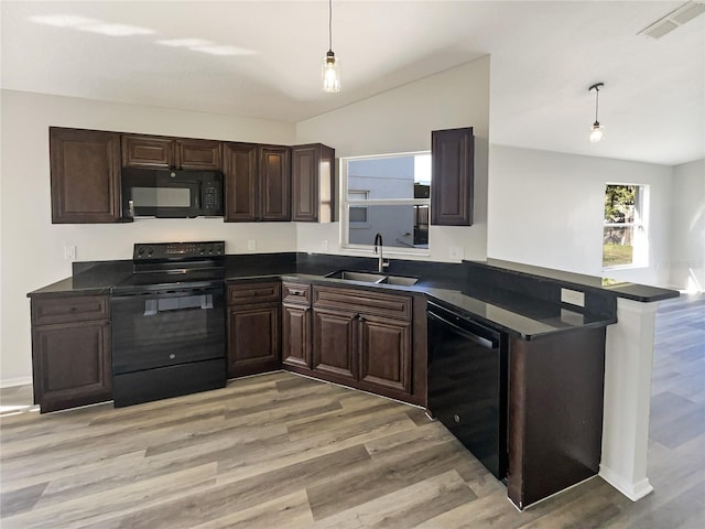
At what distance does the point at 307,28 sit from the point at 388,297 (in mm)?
1913

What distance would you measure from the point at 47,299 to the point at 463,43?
354 cm

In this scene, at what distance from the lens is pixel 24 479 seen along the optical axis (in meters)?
2.01

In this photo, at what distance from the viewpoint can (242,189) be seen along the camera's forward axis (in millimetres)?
3604

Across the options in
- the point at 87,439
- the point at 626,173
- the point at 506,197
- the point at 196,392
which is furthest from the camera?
the point at 626,173

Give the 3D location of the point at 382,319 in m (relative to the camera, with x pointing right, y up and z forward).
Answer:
(0.24, -0.43, 2.86)

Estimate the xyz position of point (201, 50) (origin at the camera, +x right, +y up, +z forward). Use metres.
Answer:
(-1.06, 1.49, 2.55)

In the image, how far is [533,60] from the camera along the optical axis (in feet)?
10.2

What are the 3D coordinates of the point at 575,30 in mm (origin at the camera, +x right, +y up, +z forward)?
(1638, 1719, 2691)

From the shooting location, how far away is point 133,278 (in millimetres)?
3127

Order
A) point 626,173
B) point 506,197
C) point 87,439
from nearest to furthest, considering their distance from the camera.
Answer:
point 87,439
point 506,197
point 626,173

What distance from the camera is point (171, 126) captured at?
3.55m

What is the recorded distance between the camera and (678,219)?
7410 mm

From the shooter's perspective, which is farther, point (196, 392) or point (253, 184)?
point (253, 184)

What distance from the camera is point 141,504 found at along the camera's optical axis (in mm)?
1842

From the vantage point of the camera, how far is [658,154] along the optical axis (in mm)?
6535

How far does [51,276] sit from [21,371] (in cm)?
86

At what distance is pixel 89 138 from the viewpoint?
9.93ft

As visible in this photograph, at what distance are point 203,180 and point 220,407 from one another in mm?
2000

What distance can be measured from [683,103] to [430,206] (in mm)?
3996

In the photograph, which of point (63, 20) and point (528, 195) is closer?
point (63, 20)

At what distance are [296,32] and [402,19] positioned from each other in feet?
2.25
